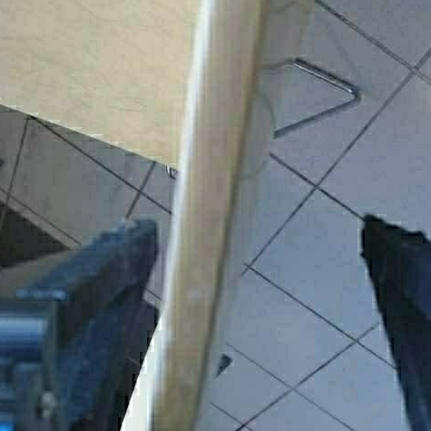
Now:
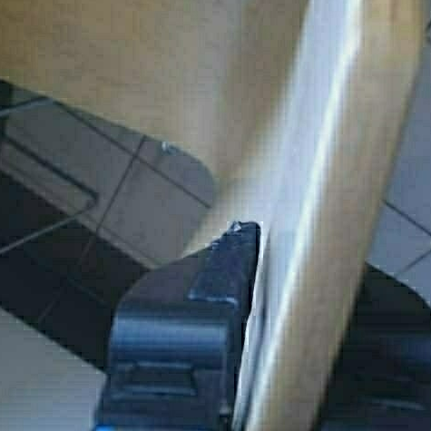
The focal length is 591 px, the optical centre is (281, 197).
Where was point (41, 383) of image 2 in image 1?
out of view
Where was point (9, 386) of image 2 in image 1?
out of view
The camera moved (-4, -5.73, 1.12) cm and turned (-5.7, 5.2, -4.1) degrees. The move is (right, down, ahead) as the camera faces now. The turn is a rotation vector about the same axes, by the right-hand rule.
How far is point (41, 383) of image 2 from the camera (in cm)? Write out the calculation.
Match in image 1: out of view, so can't triangulate
Depth ≈ 158.3 cm
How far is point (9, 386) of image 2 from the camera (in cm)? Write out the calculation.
Match in image 1: out of view, so can't triangulate
Depth ≈ 149.1 cm
